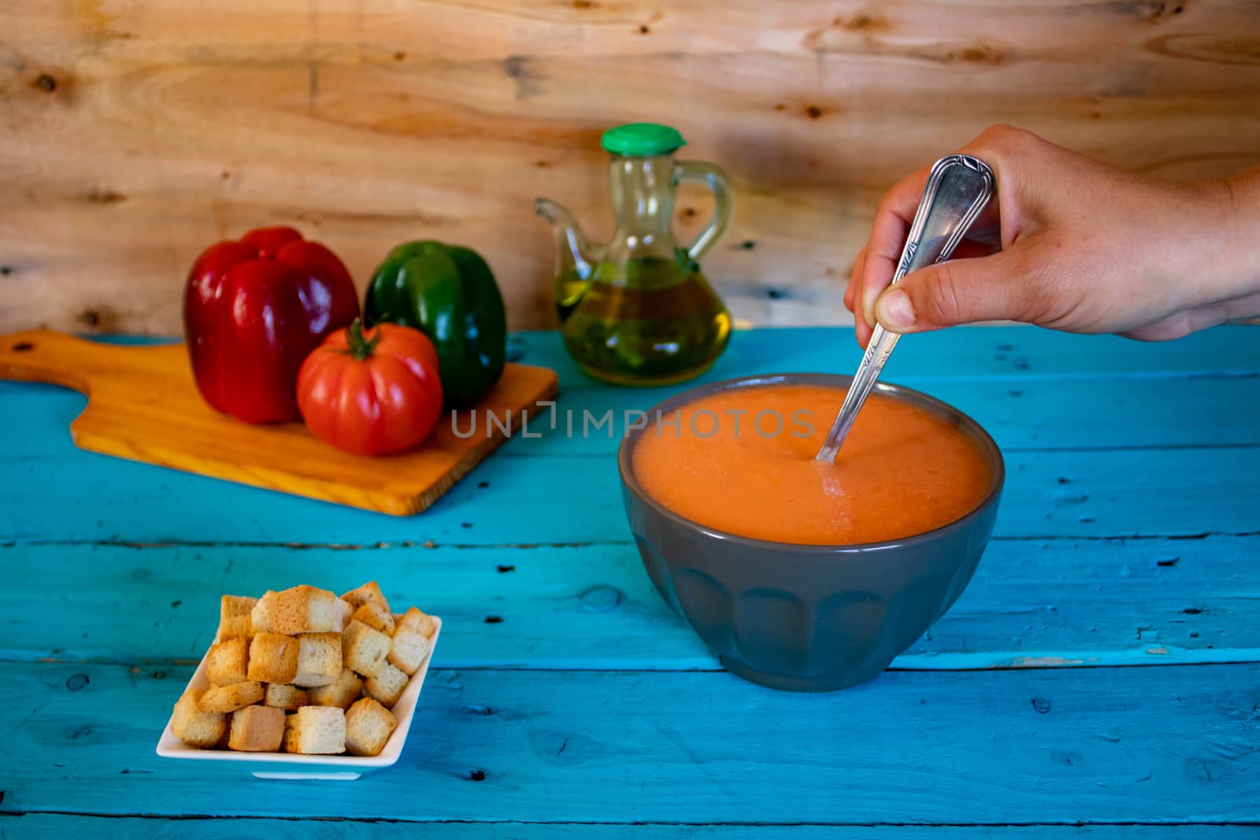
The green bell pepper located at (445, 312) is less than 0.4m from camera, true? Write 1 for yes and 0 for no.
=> 0
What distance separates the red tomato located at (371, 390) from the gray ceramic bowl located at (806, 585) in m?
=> approx. 0.279m
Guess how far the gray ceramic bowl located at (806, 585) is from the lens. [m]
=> approx. 0.579m
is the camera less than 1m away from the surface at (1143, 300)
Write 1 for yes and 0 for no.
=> 1
